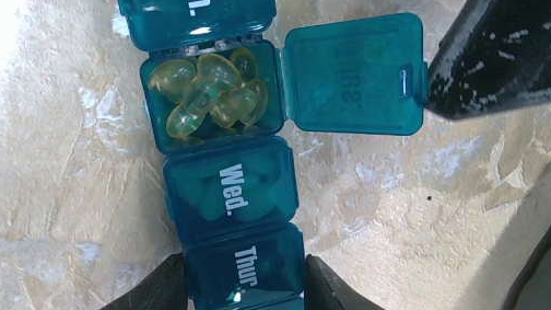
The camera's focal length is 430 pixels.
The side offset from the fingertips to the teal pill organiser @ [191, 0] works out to 1.3 centimeters to the left.
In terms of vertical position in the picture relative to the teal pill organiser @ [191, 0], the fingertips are further down.
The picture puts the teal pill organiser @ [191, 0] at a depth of 10.8 centimeters.
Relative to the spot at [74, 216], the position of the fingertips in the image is lower.
